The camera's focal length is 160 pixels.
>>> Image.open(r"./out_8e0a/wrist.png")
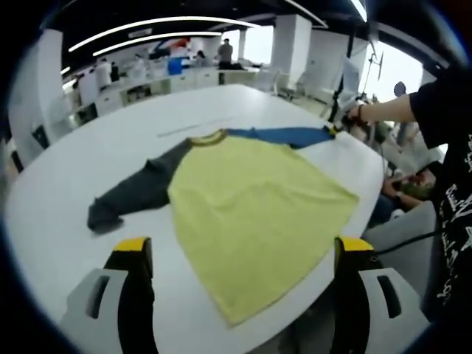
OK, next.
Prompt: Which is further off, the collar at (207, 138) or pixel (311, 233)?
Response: collar at (207, 138)

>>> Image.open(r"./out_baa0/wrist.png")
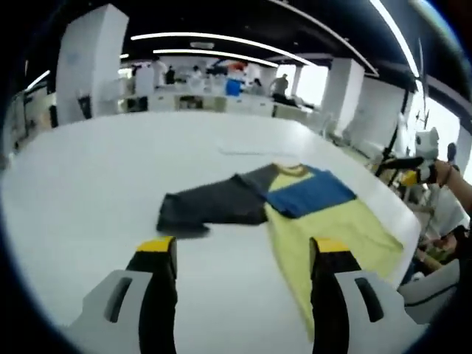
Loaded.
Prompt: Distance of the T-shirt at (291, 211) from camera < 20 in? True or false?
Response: True.

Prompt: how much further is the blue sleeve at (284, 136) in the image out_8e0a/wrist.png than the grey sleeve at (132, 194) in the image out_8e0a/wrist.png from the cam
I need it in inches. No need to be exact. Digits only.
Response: 9

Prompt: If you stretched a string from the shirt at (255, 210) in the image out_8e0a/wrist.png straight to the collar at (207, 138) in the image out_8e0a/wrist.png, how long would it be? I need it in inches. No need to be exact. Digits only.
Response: 11

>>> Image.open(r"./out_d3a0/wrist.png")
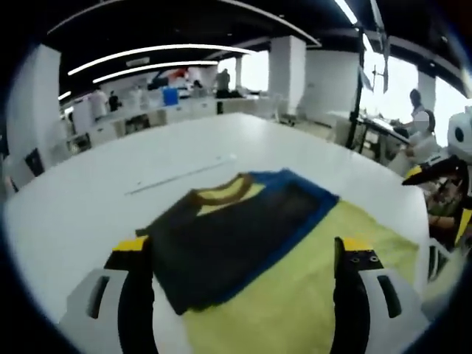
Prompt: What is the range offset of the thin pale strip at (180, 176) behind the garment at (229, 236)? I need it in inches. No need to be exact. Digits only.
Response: 6

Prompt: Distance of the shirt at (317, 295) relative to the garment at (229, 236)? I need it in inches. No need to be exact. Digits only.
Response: 6

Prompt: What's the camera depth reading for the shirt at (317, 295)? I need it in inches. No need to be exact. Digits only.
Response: 5

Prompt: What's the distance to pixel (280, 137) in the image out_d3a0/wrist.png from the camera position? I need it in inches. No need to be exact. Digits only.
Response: 24

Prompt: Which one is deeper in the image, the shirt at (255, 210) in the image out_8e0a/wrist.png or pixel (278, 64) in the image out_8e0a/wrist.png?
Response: pixel (278, 64) in the image out_8e0a/wrist.png

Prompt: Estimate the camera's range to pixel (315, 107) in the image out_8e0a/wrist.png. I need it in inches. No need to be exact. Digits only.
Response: 129

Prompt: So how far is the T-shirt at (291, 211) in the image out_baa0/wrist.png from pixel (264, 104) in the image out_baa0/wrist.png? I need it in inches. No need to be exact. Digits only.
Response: 94

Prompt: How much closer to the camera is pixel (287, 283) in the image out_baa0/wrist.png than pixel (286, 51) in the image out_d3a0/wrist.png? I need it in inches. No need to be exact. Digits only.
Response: 115

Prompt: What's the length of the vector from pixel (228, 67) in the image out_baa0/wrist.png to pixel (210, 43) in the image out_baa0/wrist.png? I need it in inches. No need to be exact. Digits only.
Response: 49

